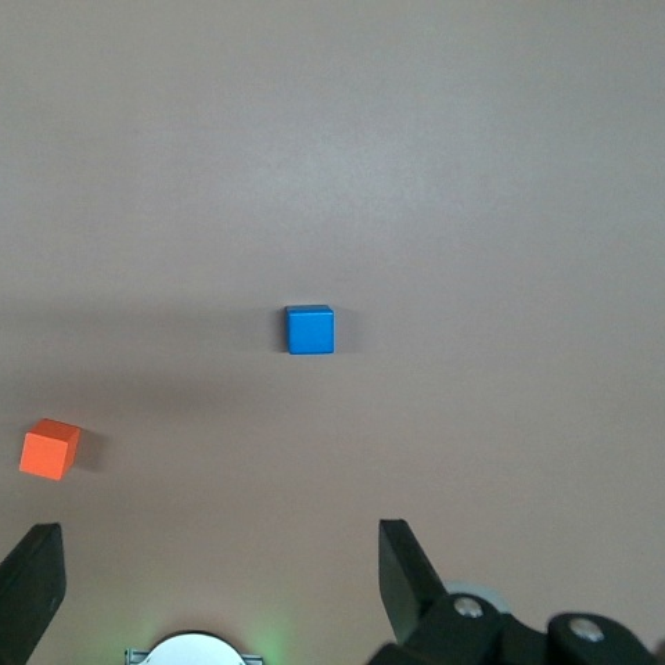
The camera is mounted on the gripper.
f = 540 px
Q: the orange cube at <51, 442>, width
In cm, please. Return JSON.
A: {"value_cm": 5.6}
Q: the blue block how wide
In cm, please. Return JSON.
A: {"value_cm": 5.0}
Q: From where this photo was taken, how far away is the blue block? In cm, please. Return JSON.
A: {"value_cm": 59.1}
